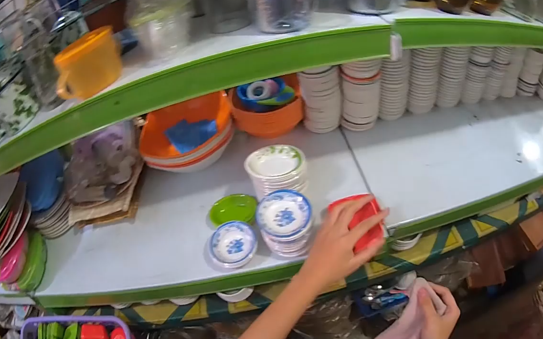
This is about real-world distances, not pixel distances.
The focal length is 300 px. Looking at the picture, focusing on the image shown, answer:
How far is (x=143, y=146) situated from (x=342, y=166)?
0.47 m

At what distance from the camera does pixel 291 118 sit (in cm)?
67.4

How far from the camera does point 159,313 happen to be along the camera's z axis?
2.035 feet

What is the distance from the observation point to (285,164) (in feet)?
1.66

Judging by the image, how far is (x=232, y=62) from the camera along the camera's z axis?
318 mm

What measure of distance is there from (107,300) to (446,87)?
100.3 centimetres

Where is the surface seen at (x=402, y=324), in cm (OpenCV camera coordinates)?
(20.2, 24.7, 38.5)

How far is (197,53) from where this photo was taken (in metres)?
0.34

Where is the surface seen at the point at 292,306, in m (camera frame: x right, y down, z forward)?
(0.026, 0.195, 0.387)

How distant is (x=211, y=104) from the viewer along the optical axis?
71.2 centimetres

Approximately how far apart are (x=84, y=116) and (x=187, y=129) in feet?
1.31

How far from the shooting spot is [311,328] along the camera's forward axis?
817 mm

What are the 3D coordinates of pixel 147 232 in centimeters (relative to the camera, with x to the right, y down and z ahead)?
(-28.2, 14.0, 61.1)

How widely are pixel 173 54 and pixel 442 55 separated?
0.60m

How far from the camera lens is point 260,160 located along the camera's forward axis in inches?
20.34

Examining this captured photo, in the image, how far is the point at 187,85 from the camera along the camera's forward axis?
0.33 m
